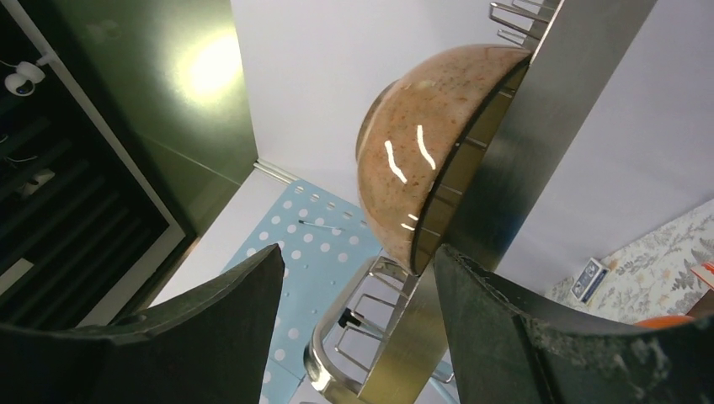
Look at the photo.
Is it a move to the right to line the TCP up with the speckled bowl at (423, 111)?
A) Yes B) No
A)
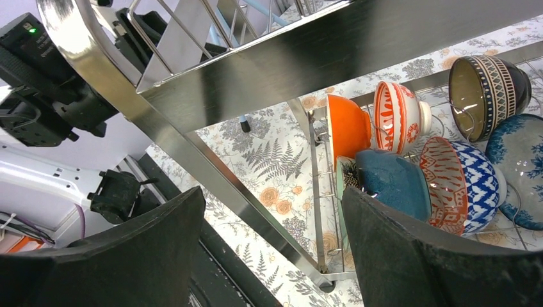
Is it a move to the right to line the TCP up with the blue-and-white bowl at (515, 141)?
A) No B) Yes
B)
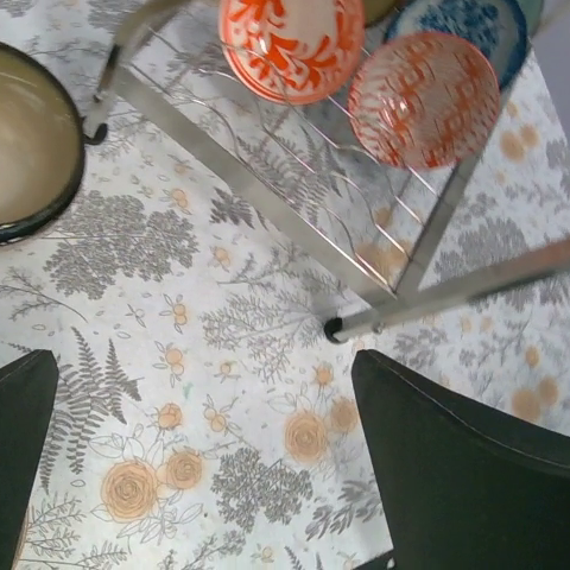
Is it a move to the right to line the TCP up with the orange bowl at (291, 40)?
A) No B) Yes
B)
